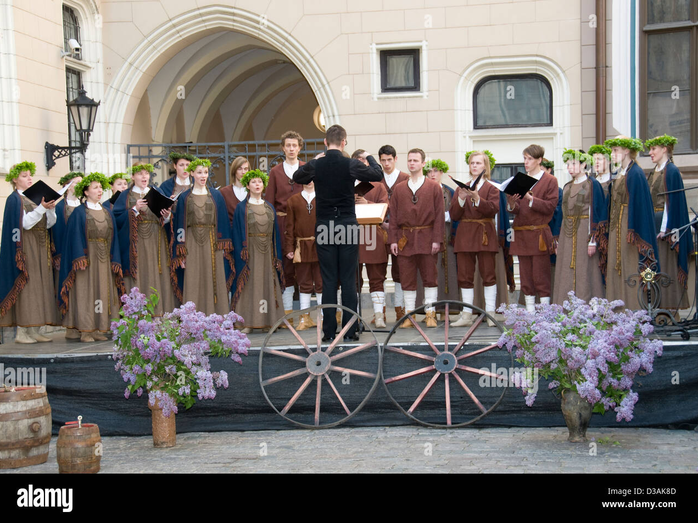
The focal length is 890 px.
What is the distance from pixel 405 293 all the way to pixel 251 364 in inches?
76.2

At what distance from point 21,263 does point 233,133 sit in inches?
430

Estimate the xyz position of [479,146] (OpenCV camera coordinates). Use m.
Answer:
(1.73, -1.53, 11.86)

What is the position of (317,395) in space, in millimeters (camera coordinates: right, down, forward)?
(-233, 998, 6640)

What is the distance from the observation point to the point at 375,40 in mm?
11696

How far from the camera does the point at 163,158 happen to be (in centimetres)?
1216

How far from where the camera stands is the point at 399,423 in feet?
22.2

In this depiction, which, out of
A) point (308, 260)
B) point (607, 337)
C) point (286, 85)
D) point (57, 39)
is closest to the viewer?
point (607, 337)

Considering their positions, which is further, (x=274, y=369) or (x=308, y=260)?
(x=308, y=260)

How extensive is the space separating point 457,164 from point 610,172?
3427 millimetres

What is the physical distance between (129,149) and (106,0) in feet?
6.71

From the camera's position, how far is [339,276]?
23.9ft

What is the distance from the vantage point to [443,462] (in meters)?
5.54

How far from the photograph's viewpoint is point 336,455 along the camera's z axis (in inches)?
230

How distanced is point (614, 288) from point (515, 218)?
1158 millimetres

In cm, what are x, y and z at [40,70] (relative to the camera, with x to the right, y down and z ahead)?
(-373, -231, 1078)

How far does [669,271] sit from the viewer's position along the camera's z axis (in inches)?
313

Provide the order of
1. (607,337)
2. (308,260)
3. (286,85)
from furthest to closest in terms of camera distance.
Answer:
(286,85) > (308,260) > (607,337)

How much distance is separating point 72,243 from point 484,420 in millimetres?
4251

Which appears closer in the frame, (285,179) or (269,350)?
(269,350)

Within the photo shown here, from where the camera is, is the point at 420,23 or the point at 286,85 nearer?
the point at 420,23

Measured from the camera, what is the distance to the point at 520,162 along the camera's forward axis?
1181 cm

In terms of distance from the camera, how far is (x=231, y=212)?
8934 millimetres
